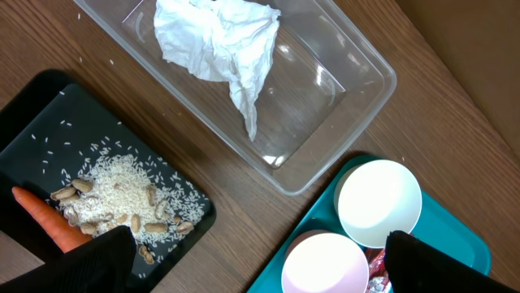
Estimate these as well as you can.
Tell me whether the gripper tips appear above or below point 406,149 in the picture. Below.
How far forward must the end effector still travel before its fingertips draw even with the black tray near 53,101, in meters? 0.256 meters.
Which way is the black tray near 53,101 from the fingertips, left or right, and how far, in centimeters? 26.8 centimeters to the left.
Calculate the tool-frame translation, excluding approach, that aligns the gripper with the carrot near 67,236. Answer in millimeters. 242 millimeters to the left, 171 millimeters down.
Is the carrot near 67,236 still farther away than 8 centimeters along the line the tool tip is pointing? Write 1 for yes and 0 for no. 1
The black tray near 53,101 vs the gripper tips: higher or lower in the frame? Higher.
